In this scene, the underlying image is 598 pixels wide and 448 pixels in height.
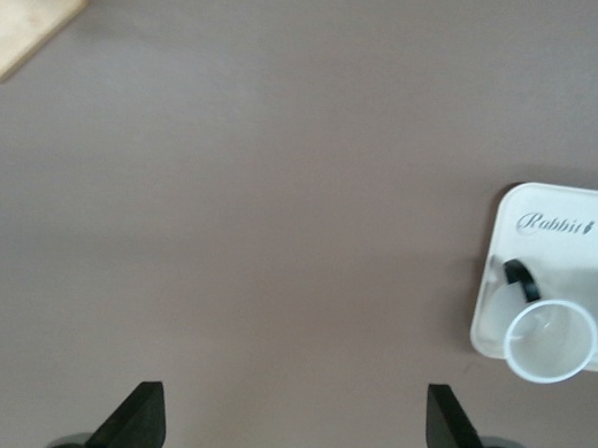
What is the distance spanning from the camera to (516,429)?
57.0 centimetres

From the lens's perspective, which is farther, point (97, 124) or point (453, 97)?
point (97, 124)

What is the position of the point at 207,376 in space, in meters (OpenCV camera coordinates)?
(-0.122, 0.205, 0.598)

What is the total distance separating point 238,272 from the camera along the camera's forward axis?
0.56 metres

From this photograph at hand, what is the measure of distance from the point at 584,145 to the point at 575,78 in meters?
0.07

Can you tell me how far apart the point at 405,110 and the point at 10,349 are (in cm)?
60.5

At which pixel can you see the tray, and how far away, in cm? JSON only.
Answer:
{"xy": [596, 234], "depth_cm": 50.2}

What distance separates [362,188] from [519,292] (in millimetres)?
211

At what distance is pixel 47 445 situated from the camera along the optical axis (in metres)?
0.65

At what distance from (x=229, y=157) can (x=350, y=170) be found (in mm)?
142

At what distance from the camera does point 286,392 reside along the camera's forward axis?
1.941 ft

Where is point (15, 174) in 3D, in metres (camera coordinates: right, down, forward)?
(-0.346, -0.061, 0.563)

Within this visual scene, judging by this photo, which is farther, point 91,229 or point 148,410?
point 91,229

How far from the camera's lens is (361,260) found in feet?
1.78

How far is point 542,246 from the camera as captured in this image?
512 millimetres

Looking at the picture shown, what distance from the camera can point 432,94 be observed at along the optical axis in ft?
1.61

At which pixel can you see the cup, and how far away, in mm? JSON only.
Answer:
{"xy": [549, 341], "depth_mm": 519}

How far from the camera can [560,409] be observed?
55.8cm

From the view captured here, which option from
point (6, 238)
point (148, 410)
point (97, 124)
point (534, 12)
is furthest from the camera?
point (6, 238)
